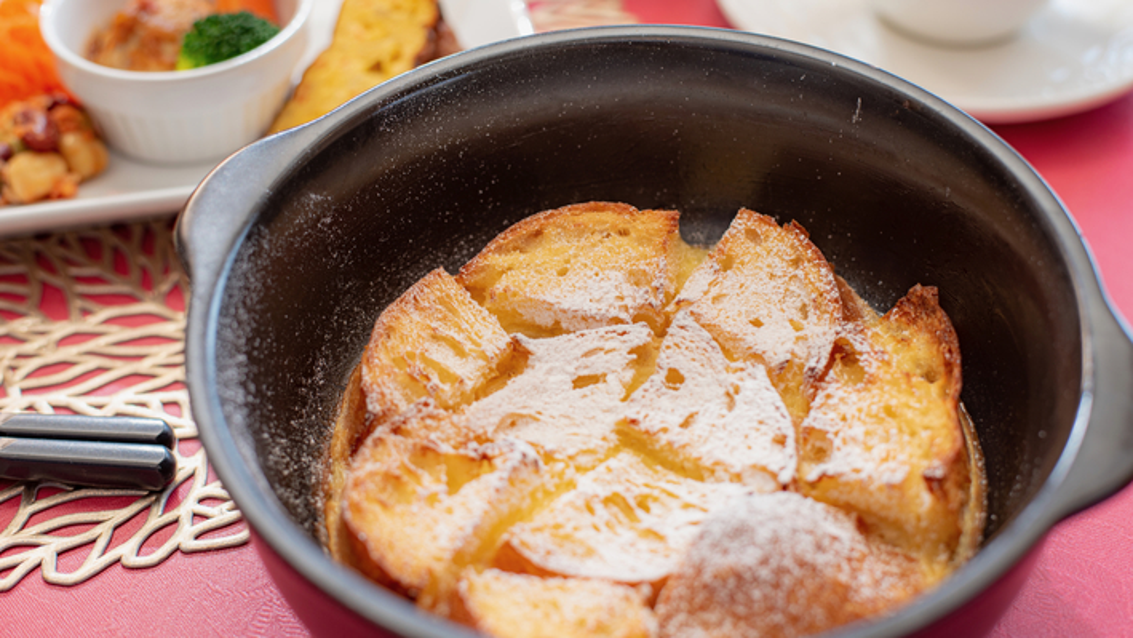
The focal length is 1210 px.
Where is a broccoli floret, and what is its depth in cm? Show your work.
Position in the image: (222, 39)
Edges: (178, 56), (270, 23)
Size in pixels = sqrt((270 - 178)**2 + (56 - 23)**2) = 98 px
Real size ~ 2.9 cm
Depth = focal length * real size / size in pixels = 1210 * 2.9 / 98 = 35.8 cm
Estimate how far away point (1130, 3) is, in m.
0.40
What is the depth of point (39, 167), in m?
0.34
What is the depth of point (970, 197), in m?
0.24
